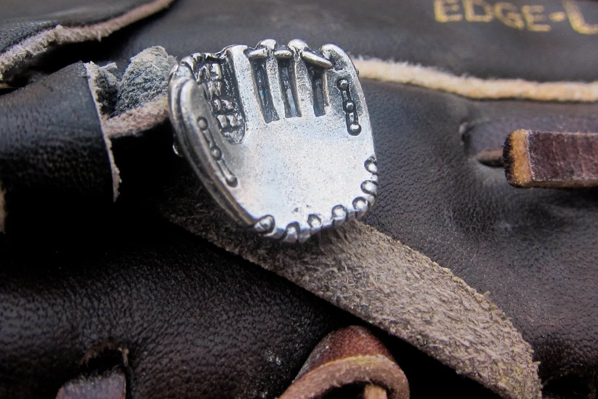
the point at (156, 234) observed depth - 0.077 m
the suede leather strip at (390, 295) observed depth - 0.076 m
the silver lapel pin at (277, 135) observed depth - 0.076 m
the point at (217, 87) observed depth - 0.075 m
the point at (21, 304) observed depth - 0.074 m
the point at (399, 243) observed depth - 0.080 m
